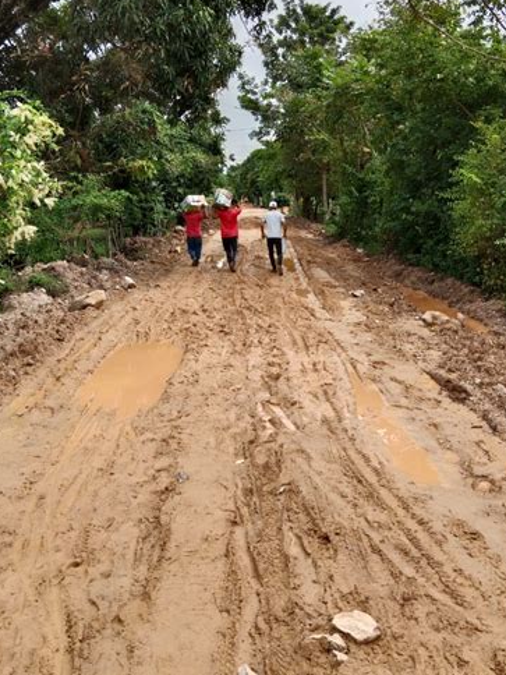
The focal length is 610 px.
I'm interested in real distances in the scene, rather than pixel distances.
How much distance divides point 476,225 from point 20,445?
7695 millimetres

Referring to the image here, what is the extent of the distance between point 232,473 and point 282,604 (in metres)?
1.39

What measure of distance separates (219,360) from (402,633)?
428 cm

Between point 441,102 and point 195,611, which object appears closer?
point 195,611

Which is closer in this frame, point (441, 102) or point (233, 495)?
point (233, 495)

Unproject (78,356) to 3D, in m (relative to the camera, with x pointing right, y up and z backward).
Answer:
(-2.05, -0.22, -7.16)

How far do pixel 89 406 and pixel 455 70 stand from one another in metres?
9.02

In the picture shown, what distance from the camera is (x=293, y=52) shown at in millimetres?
29924

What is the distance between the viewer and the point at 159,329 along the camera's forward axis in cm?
826

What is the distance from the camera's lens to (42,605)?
124 inches

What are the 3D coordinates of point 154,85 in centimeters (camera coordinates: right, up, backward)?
(-210, 534, -1281)

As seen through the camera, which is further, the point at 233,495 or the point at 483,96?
the point at 483,96

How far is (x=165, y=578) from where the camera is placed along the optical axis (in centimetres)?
337

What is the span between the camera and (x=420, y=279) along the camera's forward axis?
1222 cm

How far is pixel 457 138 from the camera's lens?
11740mm

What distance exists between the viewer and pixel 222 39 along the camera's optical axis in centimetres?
1297

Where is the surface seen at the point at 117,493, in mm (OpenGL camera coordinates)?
(-941, -1079, -4261)

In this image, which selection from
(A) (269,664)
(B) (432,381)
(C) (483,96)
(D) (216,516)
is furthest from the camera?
(C) (483,96)

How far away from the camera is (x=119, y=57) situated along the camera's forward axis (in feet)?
39.8

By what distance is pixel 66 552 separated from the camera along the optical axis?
11.8ft

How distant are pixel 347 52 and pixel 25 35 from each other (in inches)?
586

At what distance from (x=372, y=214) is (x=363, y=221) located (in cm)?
116

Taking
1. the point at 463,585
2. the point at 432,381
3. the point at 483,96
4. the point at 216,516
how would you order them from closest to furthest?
1. the point at 463,585
2. the point at 216,516
3. the point at 432,381
4. the point at 483,96
